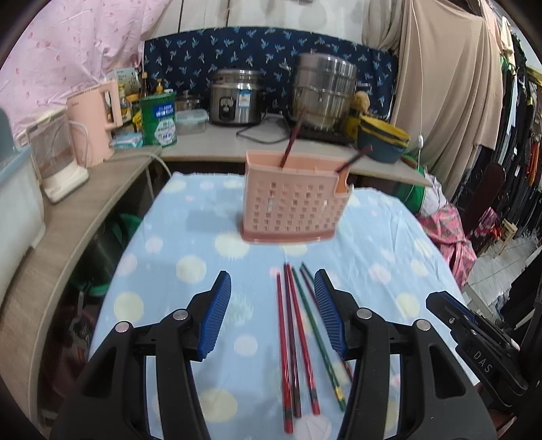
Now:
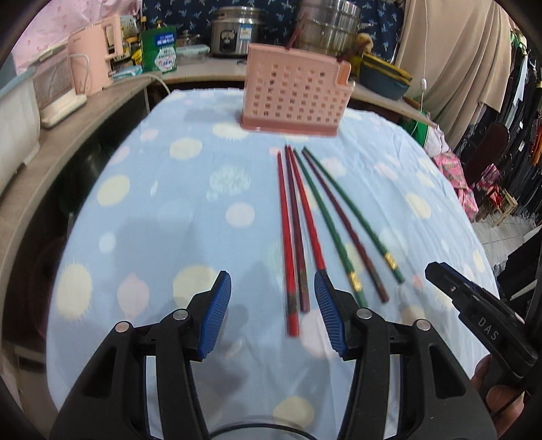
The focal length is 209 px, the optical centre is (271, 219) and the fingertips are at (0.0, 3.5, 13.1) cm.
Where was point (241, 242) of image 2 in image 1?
[247, 369]
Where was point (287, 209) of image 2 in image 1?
[285, 337]
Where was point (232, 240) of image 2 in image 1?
[240, 367]
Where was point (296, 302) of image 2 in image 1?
[291, 412]
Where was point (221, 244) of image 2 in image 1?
[231, 371]
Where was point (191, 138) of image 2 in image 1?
[195, 257]
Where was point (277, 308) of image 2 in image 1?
[277, 416]
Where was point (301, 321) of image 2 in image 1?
[295, 423]
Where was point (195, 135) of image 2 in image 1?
[199, 252]
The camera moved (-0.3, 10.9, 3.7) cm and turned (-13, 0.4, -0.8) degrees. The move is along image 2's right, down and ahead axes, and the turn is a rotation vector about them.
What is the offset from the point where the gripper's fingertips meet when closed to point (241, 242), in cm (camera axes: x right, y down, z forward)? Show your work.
Same point in image 1: (247, 369)
Lens distortion: too large to triangulate
Estimated depth ≈ 20.2 cm
Right of the camera = (x − centre x) × depth / focal length = (241 − 271) × 20.2 / 209 = -2.9 cm
Down from the camera = (y − centre y) × depth / focal length = (242 − 219) × 20.2 / 209 = 2.2 cm
From the fingertips = (right, down, depth) − fingertips = (-2.9, 2.2, 20.2) − (0.0, 3.5, 13.1) = (-2.9, -1.3, 7.1) cm
Between the fingers? no
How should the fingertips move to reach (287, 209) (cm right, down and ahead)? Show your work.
Same point in image 1: (285, 337)
Lens distortion: too large to triangulate
Estimated depth ≈ 23.4 cm
Right of the camera = (x − centre x) × depth / focal length = (287 − 271) × 23.4 / 209 = 1.8 cm
Down from the camera = (y − centre y) × depth / focal length = (209 − 219) × 23.4 / 209 = -1.1 cm
From the fingertips = (right, down, depth) − fingertips = (1.8, -1.1, 23.4) − (0.0, 3.5, 13.1) = (1.8, -4.6, 10.3) cm
Between the fingers? no
